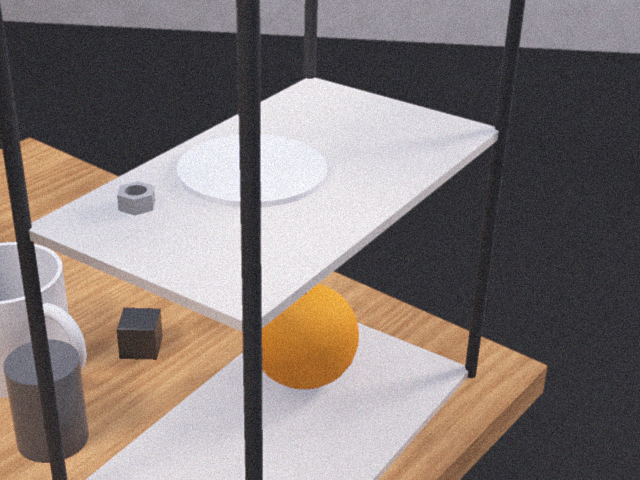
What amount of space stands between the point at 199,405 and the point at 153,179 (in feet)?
0.665

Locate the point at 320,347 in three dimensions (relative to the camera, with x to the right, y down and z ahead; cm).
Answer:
(0.0, 7.5, 69.6)

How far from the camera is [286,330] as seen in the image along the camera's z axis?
2.286ft

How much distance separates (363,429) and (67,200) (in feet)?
1.433

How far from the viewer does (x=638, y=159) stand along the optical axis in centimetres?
304.4

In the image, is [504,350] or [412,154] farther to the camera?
[504,350]

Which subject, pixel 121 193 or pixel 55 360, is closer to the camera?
pixel 121 193

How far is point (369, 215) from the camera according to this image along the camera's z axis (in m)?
0.558

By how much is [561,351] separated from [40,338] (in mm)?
1780

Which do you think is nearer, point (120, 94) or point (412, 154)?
point (412, 154)

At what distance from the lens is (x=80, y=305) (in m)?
0.835

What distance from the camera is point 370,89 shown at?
11.388ft

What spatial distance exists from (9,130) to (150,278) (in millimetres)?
103

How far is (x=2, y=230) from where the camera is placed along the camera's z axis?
93.8cm

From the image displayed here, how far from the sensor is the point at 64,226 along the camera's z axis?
540 millimetres

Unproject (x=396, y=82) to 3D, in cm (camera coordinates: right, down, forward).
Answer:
(27.0, -55.5, 353.3)

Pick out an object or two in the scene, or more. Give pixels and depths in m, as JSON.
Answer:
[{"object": "coaster", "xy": [280, 171], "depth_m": 0.593}, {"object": "nut", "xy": [136, 198], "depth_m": 0.547}]

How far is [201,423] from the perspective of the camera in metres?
0.704
